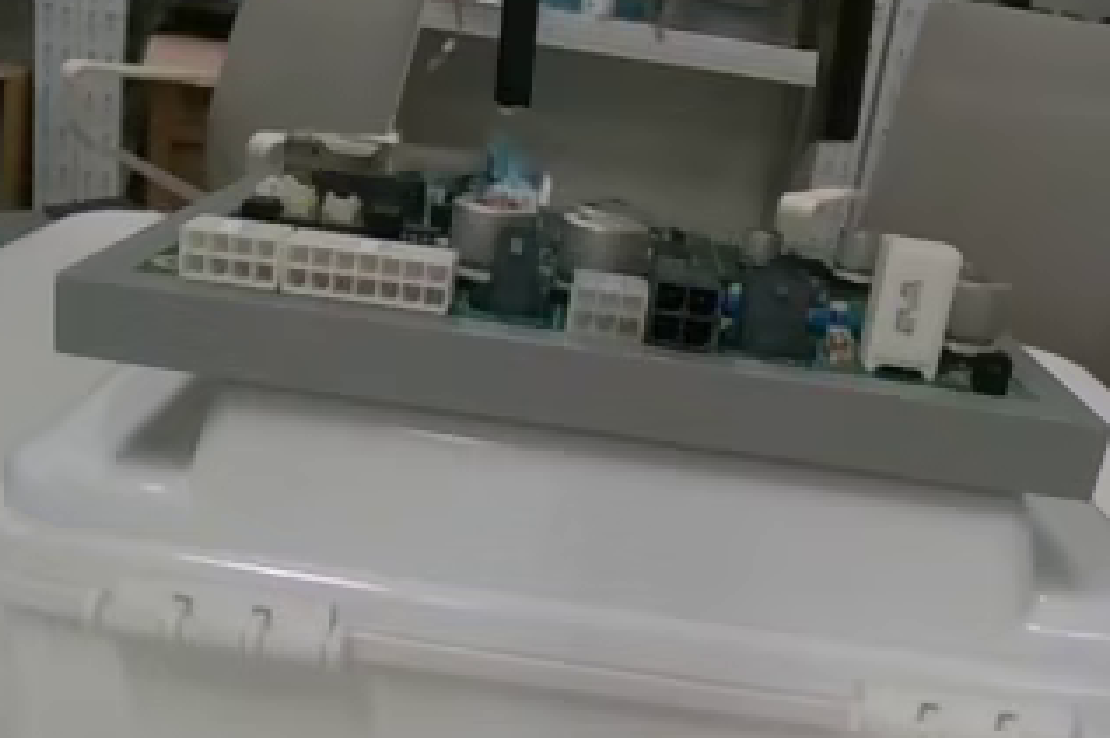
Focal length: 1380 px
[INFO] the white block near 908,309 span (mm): 24
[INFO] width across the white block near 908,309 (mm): 15
